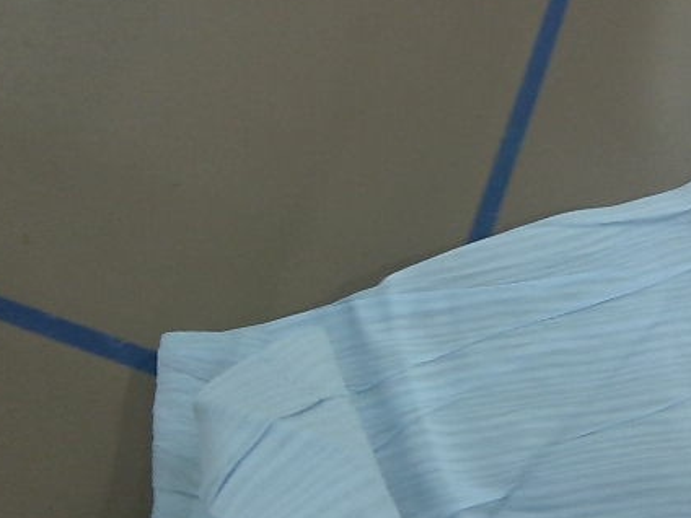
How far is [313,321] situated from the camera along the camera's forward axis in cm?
33.0

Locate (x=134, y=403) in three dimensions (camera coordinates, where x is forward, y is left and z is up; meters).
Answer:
(0.322, 0.089, -0.061)

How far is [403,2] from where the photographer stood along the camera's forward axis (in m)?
0.396

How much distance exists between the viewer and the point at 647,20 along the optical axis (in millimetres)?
393

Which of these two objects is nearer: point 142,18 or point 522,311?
point 522,311

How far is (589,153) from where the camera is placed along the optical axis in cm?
36.6

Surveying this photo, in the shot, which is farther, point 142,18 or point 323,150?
point 142,18

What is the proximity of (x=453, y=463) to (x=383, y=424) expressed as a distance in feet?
0.109

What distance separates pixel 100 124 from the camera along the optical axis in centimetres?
37.0

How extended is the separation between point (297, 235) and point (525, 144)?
120mm

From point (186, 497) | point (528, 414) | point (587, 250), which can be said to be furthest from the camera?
point (587, 250)

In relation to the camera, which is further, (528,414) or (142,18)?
(142,18)

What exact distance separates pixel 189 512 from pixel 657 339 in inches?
8.37

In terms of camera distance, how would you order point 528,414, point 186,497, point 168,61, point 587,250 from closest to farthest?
point 186,497 → point 528,414 → point 587,250 → point 168,61

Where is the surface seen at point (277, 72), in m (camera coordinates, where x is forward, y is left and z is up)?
(0.381, 0.033, 0.093)

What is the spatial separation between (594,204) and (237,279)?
171mm

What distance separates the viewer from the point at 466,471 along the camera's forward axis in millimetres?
311

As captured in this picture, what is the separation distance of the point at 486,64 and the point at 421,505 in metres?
0.217

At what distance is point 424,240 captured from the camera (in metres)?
0.350

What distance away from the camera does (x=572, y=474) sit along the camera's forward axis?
1.026ft

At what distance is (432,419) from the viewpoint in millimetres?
317

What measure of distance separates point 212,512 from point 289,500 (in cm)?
2.7

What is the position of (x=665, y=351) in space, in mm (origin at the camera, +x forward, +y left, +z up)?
(331, -142, -41)
